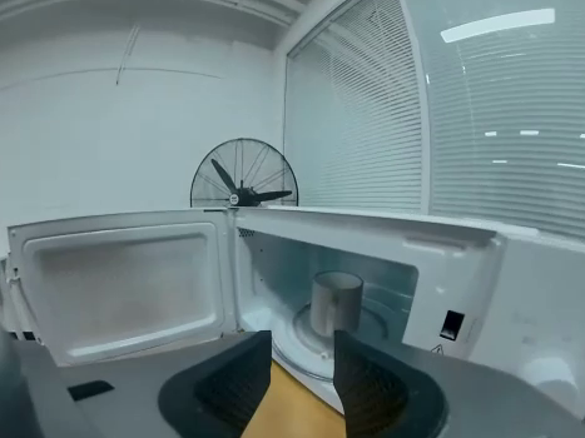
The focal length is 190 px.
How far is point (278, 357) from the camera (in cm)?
26.0
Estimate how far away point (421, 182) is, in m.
0.626
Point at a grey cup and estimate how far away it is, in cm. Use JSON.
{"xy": [337, 302], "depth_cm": 26.4}
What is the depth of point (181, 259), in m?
0.272
